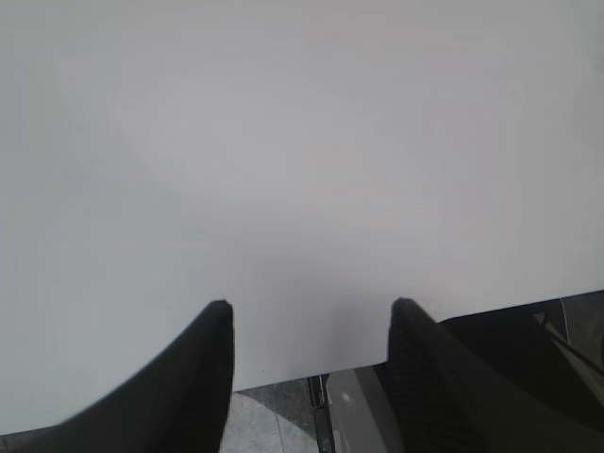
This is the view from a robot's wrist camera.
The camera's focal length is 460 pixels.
What's the camera depth reading for the spot at pixel (281, 313)? A rough figure will do.
Answer: 0.36 meters
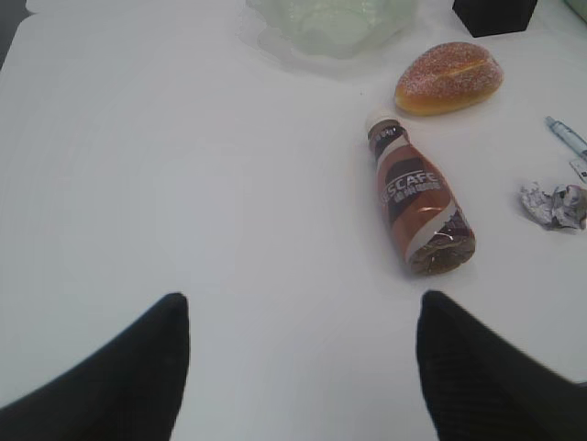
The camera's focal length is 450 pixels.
What's the camera depth reading for the spot at pixel (210, 186)? A rough figure will do.
Answer: 0.44 meters
